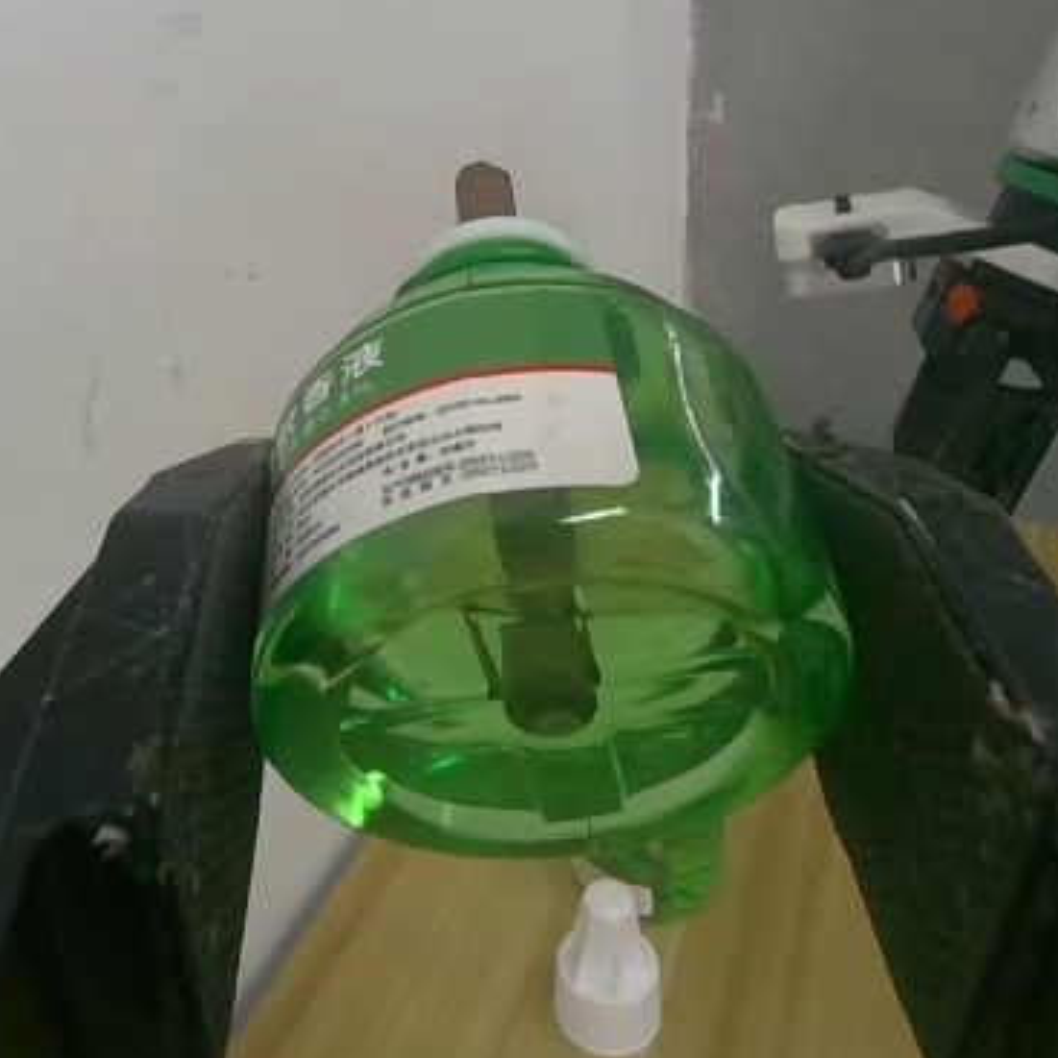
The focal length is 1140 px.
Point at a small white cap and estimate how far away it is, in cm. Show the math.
Pixel: (609, 975)
Edge pixels: (557, 968), (658, 968)
Size in the image = 658 - 557 = 101 px
Actual size ≈ 2.5 cm
Depth = focal length * actual size / size in the image = 1140 * 2.5 / 101 = 28.2 cm
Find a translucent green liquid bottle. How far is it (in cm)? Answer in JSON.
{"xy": [557, 635], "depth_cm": 7.3}
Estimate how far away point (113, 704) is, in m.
0.063
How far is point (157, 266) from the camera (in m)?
0.253
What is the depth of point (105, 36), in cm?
23.0
